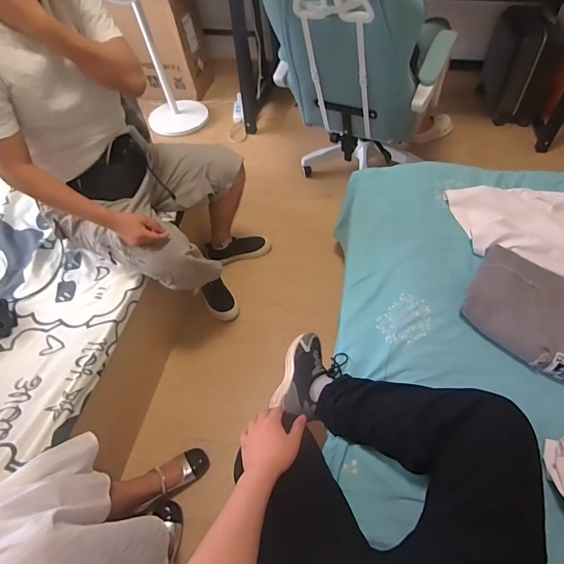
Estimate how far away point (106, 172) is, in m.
1.01
